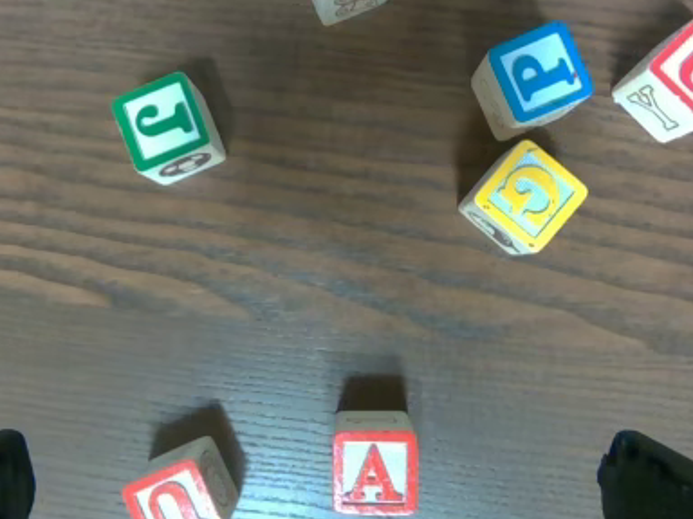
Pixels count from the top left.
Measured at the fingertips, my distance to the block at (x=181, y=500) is 13.6cm.
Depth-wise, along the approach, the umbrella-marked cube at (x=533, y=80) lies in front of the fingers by 14.4cm.
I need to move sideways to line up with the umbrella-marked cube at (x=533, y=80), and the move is 7.9cm right.
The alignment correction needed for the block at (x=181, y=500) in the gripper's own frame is 4.6cm left and 9.9cm down.
